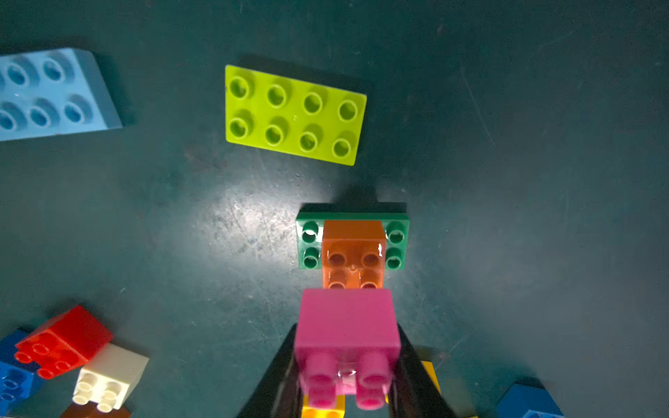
Input: Is the gripper opening of 6.5 centimetres too narrow to fit around the pink brick near (x=347, y=337)?
Output: nope
Input: As the camera sees it, how much left or right, up or down, and forward or back does the pink brick near (x=347, y=337) need to travel to get to the orange square lego brick near (x=354, y=240)?
Output: right 0.5 centimetres, then up 2.1 centimetres, then forward 4.7 centimetres
Input: When the lime brick near (x=286, y=115) is moved to the pink brick near (x=347, y=337), is the motion up or down in the image?
Output: down
Input: Does moving the lime brick near (x=286, y=115) to where the pink brick near (x=347, y=337) is mean moving it farther from the camera or closer to the camera?
Output: closer
